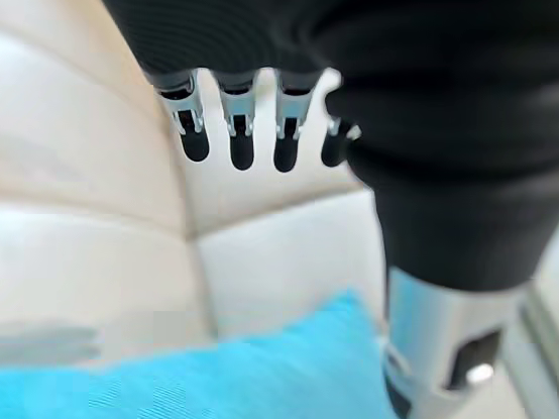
What is the depth value of pixel x=83, y=387? Report lengths in millimeters. A rough figure will do. Leave out the unit.

181

Has pixel x=410, y=219 got more than 100 mm of space between it and the camera? Answer yes or no.

no

Depth reading at pixel x=309, y=209? Report lengths in millimeters. A rough figure will do. Leave out the unit.

440

